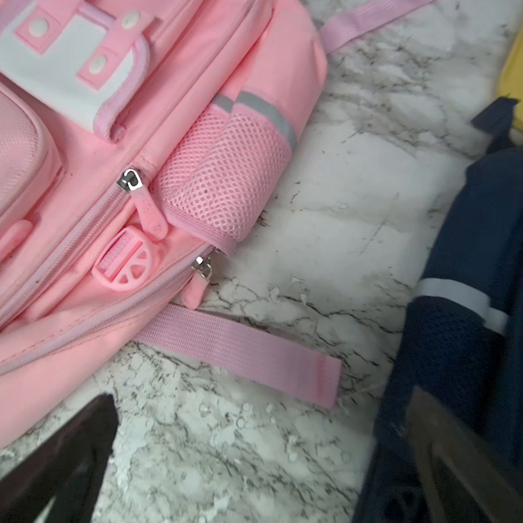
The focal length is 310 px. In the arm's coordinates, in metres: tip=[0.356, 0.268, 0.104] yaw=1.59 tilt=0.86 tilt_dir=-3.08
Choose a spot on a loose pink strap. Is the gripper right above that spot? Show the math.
Loose pink strap: pixel (240, 354)
Going straight down, the gripper lands at: (272, 399)
Offset right in the picture ≈ -0.020 m
Offset up in the picture ≈ 0.023 m
Picture right, in the arm's axes = (cos(yaw), sin(yaw)) = (cos(1.59), sin(1.59)) = (-0.019, 1.000)
Picture up, in the arm's axes = (-sin(yaw), cos(yaw)) = (-1.000, -0.019)
Move = offset right * picture right + offset up * picture up = -0.020 * (-0.019, 1.000) + 0.023 * (-1.000, -0.019) = (-0.023, -0.020) m
Goal = tip + move = (0.356, 0.268) + (-0.023, -0.020) = (0.333, 0.248) m
Length of the move = sqrt((-0.023)^2 + (-0.020)^2) = 0.030 m
Lined up (within 0.02 m)? 0.030 >= 0.02, so no
